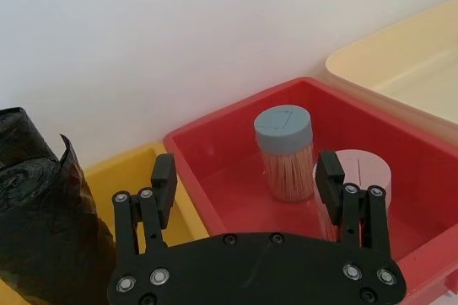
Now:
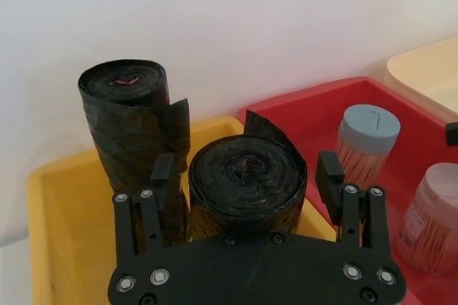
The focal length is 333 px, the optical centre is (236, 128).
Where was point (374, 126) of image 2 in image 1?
[281, 126]
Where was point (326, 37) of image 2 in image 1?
[244, 48]
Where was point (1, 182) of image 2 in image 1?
out of view
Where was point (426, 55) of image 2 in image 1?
[377, 41]
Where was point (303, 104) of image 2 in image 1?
[236, 116]
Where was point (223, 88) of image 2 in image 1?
[143, 116]
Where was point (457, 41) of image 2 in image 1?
[414, 19]
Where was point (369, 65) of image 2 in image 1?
[310, 65]
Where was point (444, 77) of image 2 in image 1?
[414, 58]
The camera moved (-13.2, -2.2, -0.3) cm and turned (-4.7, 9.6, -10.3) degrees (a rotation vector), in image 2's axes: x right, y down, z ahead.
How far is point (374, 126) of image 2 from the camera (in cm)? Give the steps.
Same point in image 1: (281, 126)
Lens distortion: small
With the camera's turn undone = (281, 126) rotated by (4.7, -9.6, 10.3) degrees = (227, 102)
Shift in x = 227 − 374 = -147 px
Pixels from centre = 227 − 236 = -9 px
Depth = (focal length × move right − pixels from centre × move ahead) / shift = (333 × (-13.2) − (-9) × (-0.3)) / (-147) = (-4395.6 − 2.7) / (-147) = -4398.3 / (-147) = 29.9 cm
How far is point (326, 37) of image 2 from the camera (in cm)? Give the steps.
Same point in image 1: (244, 48)
Lens distortion: small
With the camera's turn undone = (244, 48) rotated by (4.7, -9.6, 10.3) degrees = (205, 16)
Shift in x = 205 − 326 = -121 px
Pixels from centre = 205 − 236 = -31 px
Depth = (focal length × move right − pixels from centre × move ahead) / shift = (333 × (-13.2) − (-31) × (-0.3)) / (-121) = (-4395.6 − 9.3) / (-121) = -4404.9 / (-121) = 36.4 cm
